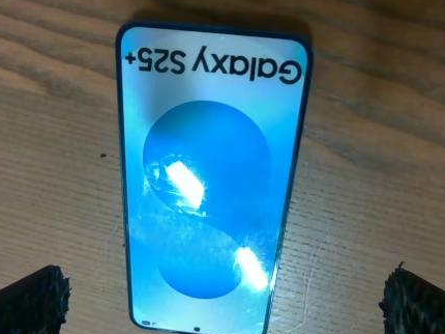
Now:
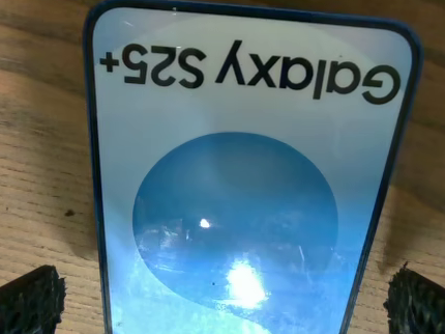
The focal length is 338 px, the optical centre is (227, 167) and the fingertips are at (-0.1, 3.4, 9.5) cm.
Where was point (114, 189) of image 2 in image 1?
[131, 139]
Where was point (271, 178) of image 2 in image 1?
[227, 130]
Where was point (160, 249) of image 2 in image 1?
[160, 177]
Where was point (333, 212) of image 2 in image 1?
[267, 153]
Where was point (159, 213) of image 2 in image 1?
[159, 153]
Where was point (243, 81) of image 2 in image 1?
[208, 70]
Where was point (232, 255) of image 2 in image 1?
[205, 183]
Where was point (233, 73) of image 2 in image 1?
[202, 65]
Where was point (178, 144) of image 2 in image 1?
[169, 109]
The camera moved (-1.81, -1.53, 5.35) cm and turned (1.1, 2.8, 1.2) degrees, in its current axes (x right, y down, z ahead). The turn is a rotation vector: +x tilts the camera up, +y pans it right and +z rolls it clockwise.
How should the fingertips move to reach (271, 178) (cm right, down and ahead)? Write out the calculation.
Same point in image 1: (227, 130)
Lens distortion: small
Without the rotation = (227, 130) rotated by (-1.1, -2.8, -1.2) degrees = (210, 137)
Disparity in x = 210 - 271 = -61 px
Pixels from centre = 210 - 227 = -17 px
Depth = (focal length * move right - pixels from centre * move ahead) / disparity = (338 * (-1.81) - (-17) * 5.35) / (-61) = (-611.78 - (-90.95)) / (-61) = -520.83 / (-61) = 8.5 cm
Right of the camera = (x - centre x) * depth / focal length = (271 - 227) * 8.5 / 338 = 1.1 cm
Down from the camera = (y - centre y) * depth / focal length = (178 - 167) * 8.5 / 338 = 0.3 cm
Offset = (right, down, depth) - fingertips = (1.1, 0.3, 8.5) - (-0.1, 3.4, 9.5) = (1.2, -3.1, -1.0) cm
Between the fingers? no
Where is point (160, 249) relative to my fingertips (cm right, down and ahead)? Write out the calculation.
Same point in image 1: (160, 177)
Lens distortion: small
Without the rotation = (160, 177) rotated by (-1.1, -2.8, -1.2) degrees = (143, 185)
Disparity in y = 185 - 249 = -64 px
Pixels from centre = 185 - 167 = 18 px
Depth = (focal length * move down - pixels from centre * move ahead) / disparity = (338 * (-1.53) - 18 * 5.35) / (-64) = (-517.14 - 96.3) / (-64) = -613.44 / (-64) = 9.6 cm
Right of the camera = (x - centre x) * depth / focal length = (160 - 227) * 9.6 / 338 = -1.9 cm
Down from the camera = (y - centre y) * depth / focal length = (249 - 167) * 9.6 / 338 = 2.3 cm
Offset = (right, down, depth) - fingertips = (-1.9, 2.3, 9.6) - (-0.1, 3.4, 9.5) = (-1.8, -1.1, 0.1) cm
Between the fingers? maybe
